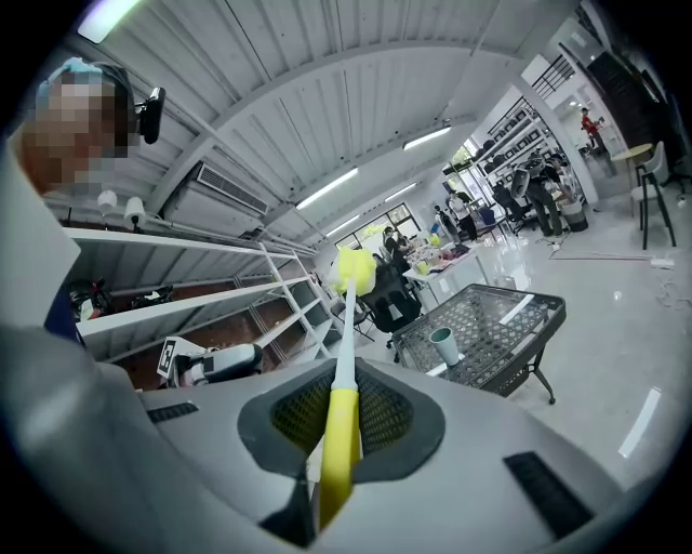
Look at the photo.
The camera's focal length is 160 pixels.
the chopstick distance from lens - Not in this picture.
the point at [215, 220] z distance from camera - 1.61 metres.
cup position in the image - [444, 346]
the point at [366, 214] depth from viewpoint - 4.80 metres.
